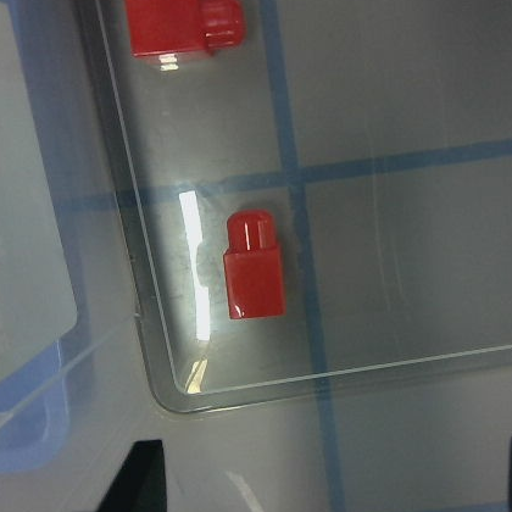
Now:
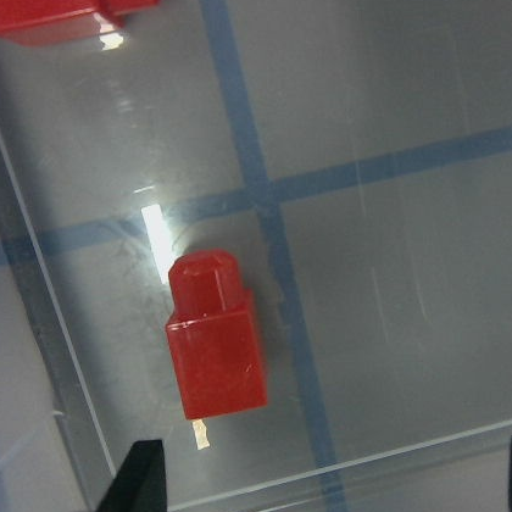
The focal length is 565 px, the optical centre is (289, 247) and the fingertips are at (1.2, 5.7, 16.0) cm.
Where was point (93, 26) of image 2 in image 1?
[196, 56]
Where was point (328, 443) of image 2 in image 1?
[322, 355]
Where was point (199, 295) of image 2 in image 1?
[246, 237]
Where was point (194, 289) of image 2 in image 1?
[243, 233]
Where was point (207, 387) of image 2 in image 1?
[247, 296]
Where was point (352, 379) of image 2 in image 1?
[343, 312]
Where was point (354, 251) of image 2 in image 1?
[353, 222]
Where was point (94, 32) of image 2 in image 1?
[194, 58]
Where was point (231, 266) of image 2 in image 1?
[268, 221]
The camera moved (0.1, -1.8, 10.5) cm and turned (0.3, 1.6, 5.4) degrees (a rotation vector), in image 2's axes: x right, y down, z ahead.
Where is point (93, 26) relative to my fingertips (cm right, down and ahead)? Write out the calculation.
In image 1: (196, 56)
Lens distortion: small
Corrected for the turn = (196, 56) rotated by (-0.3, -1.6, -5.4) degrees = (162, 69)
Shift in x = 162 - 93 = 69 px
Pixels from centre = 162 - 289 = -127 px
Depth = (focal length * move right - pixels from centre * move ahead) / shift = (565 * 0.1 - (-127) * 10.5) / 69 = (56.5 - (-1333.5)) / 69 = 1390 / 69 = 20.1 cm
Right of the camera = (x - centre x) * depth / focal length = (93 - 289) * 20.1 / 565 = -7.0 cm
Down from the camera = (y - centre y) * depth / focal length = (26 - 247) * 20.1 / 565 = -7.9 cm
From the fingertips = (right, down, depth) - fingertips = (-7.0, -7.9, 20.1) - (1.2, 5.7, 16.0) = (-8.2, -13.6, 4.1) cm
Between the fingers? no
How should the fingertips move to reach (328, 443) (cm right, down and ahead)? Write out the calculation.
In image 1: (322, 355)
Lens distortion: small
Corrected for the turn = (322, 355) rotated by (-0.3, -1.6, -5.4) degrees = (316, 355)
Shift in y = 355 - 443 = -88 px
Pixels from centre = 355 - 247 = 108 px
Depth = (focal length * move down - pixels from centre * move ahead) / shift = (565 * (-1.8) - 108 * 10.5) / (-88) = (-1017 - 1134) / (-88) = -2151 / (-88) = 24.4 cm
Right of the camera = (x - centre x) * depth / focal length = (328 - 289) * 24.4 / 565 = 1.7 cm
Down from the camera = (y - centre y) * depth / focal length = (443 - 247) * 24.4 / 565 = 8.5 cm
From the fingertips = (right, down, depth) - fingertips = (1.7, 8.5, 24.4) - (1.2, 5.7, 16.0) = (0.5, 2.8, 8.4) cm
Between the fingers? no
